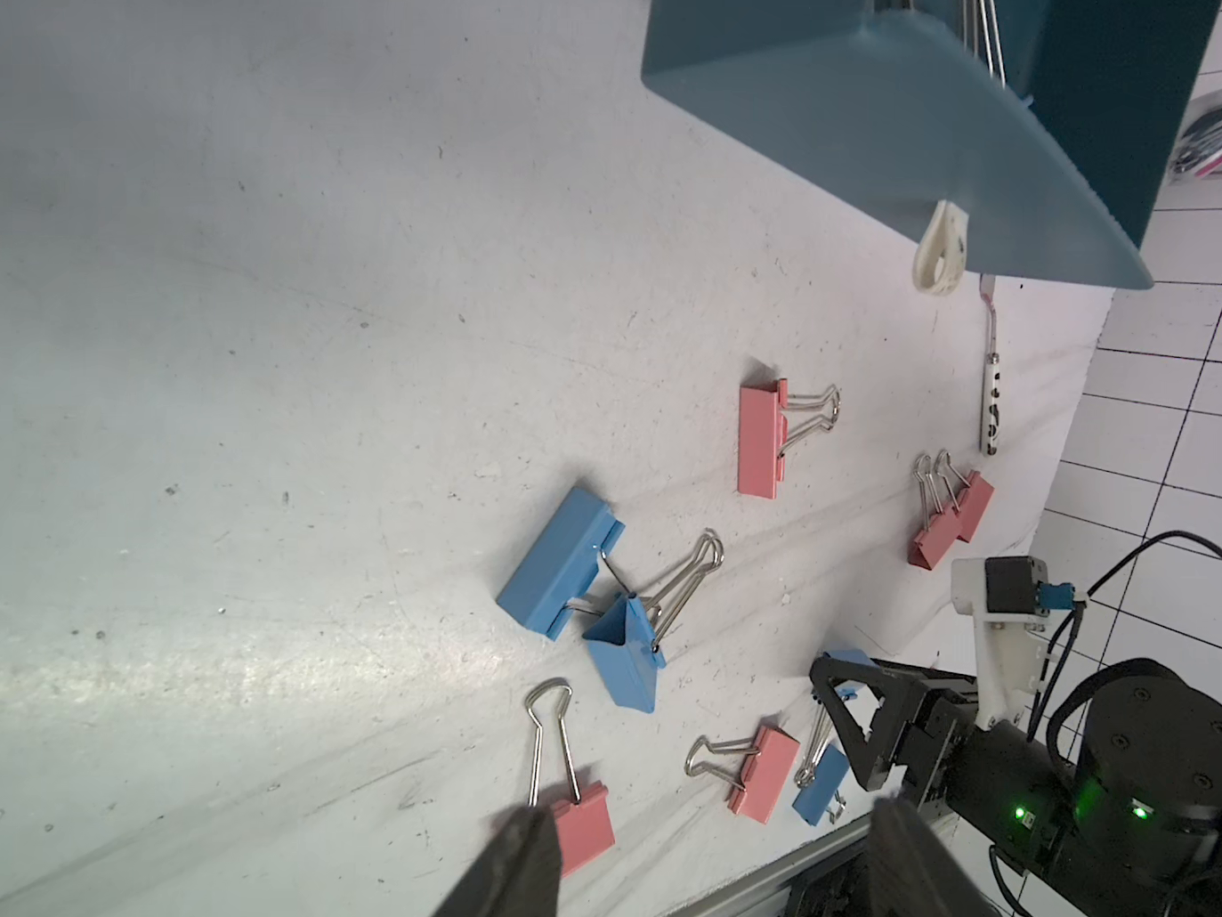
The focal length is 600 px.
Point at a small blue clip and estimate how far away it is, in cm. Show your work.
Location: (552, 579)
Opposite edges: (534, 544), (592, 583)
Span in pixels = sqrt((592 - 534)**2 + (583 - 544)**2) = 70 px
Actual span ~ 2.8 cm
Distance = focal length * actual span / span in pixels = 600 * 2.8 / 70 = 24.0 cm
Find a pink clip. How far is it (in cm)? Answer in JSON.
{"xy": [949, 519], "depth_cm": 46.8}
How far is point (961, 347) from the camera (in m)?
0.440
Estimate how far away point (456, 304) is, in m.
0.187
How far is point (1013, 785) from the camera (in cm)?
30.6
